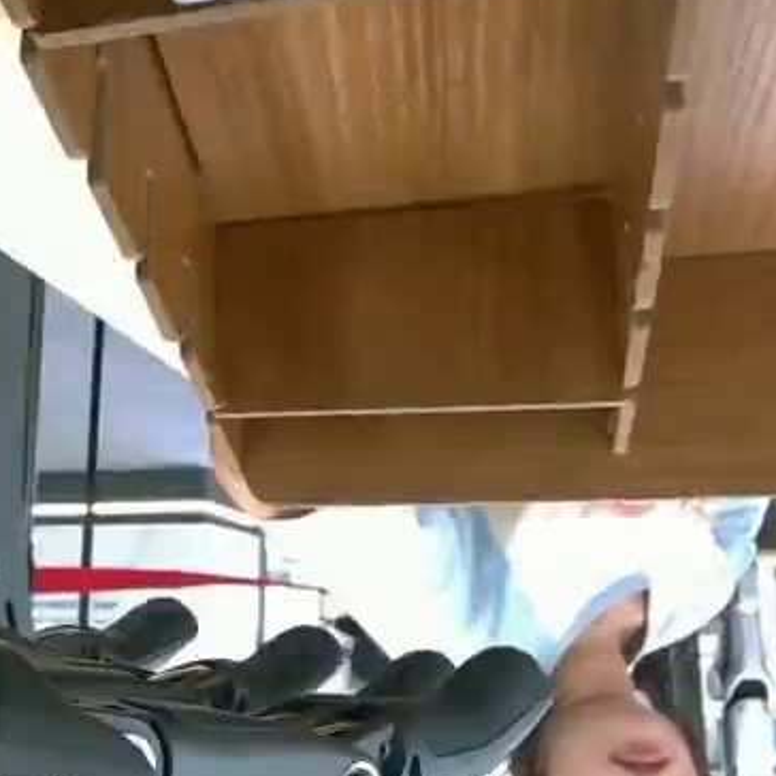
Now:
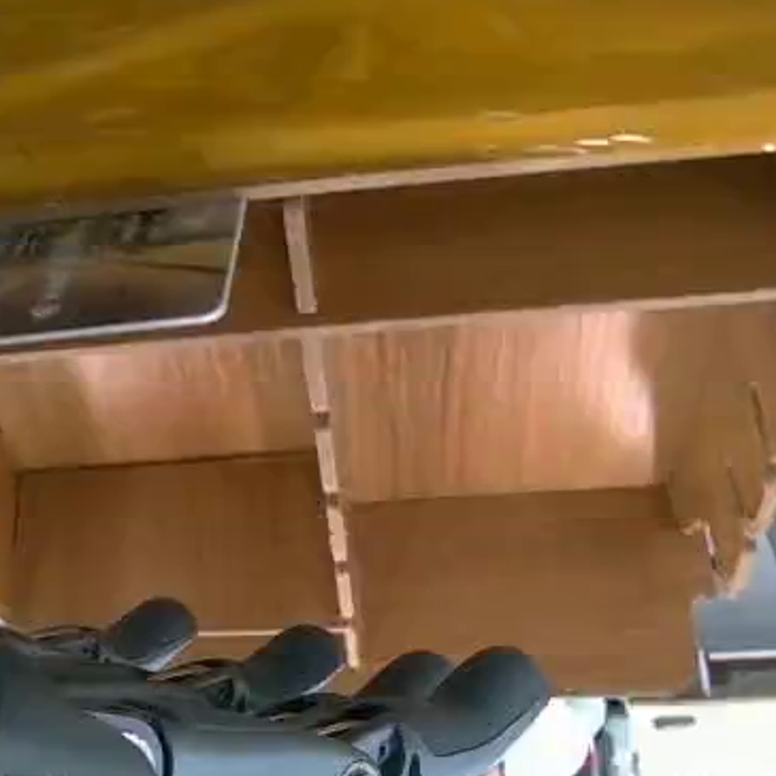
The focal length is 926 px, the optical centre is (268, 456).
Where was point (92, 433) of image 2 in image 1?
[306, 176]
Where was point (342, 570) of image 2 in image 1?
[641, 323]
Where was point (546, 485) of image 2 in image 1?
out of view
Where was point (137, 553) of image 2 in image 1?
[364, 318]
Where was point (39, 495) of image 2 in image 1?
[243, 256]
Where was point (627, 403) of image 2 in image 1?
out of view
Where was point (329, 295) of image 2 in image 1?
out of view
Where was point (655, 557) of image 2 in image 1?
out of view
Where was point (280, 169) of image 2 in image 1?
out of view
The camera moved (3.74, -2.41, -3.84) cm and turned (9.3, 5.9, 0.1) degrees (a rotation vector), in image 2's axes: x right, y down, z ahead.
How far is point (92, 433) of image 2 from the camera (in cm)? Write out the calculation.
In image 1: (306, 176)
Lens distortion: small
With the camera's turn undone = (306, 176) rotated by (-9.3, -5.9, -0.1) degrees = (210, 334)
Shift in x = 210 - 92 = 118 px
Pixels from centre = 210 - 268 = -58 px
Depth = (focal length · move right - pixels from centre · move ahead) / shift = (926 · 3.74 - (-58) · (-3.84)) / 118 = (3463.24 - 222.72) / 118 = 3240.52 / 118 = 27.5 cm
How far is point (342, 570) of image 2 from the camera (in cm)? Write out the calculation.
In image 1: (641, 323)
Lens distortion: small
With the camera's turn undone = (641, 323) rotated by (-9.3, -5.9, -0.1) degrees = (531, 476)
Shift in x = 531 - 342 = 189 px
Pixels from centre = 531 - 268 = 263 px
Depth = (focal length · move right - pixels from centre · move ahead) / shift = (926 · 3.74 - 263 · (-3.84)) / 189 = (3463.24 - (-1009.92)) / 189 = 4473.16 / 189 = 23.7 cm
